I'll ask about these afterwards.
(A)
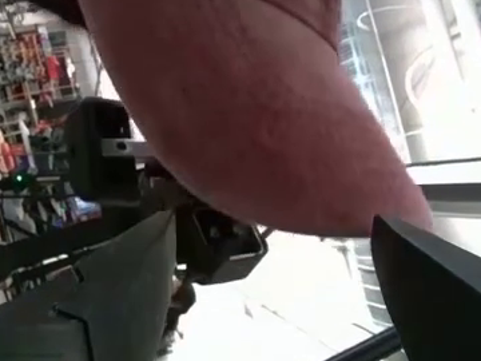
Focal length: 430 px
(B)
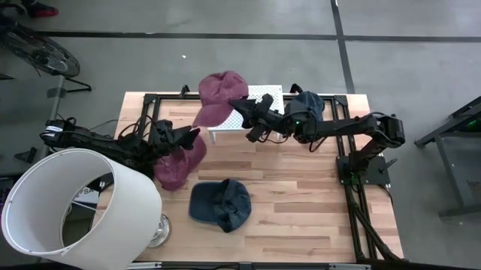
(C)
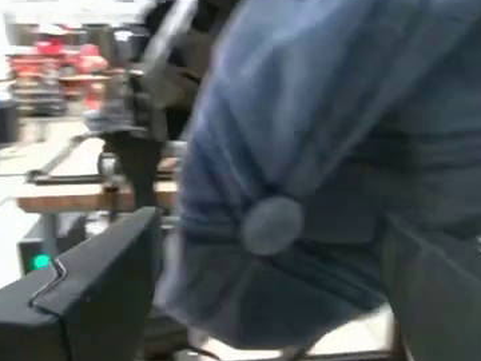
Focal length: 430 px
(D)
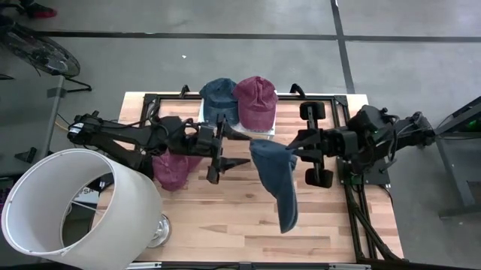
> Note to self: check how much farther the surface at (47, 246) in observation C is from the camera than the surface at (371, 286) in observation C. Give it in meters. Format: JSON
{"value_m": 1.626}
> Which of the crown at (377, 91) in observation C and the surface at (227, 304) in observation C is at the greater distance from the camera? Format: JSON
{"value": "surface at (227, 304) in observation C"}
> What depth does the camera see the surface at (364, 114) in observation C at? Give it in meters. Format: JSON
{"value_m": 0.107}
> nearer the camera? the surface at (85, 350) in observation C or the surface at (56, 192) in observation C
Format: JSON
{"value": "surface at (85, 350) in observation C"}
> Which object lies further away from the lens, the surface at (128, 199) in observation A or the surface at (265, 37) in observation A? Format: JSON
{"value": "surface at (128, 199) in observation A"}
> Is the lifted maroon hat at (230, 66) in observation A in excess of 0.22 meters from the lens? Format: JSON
{"value": false}
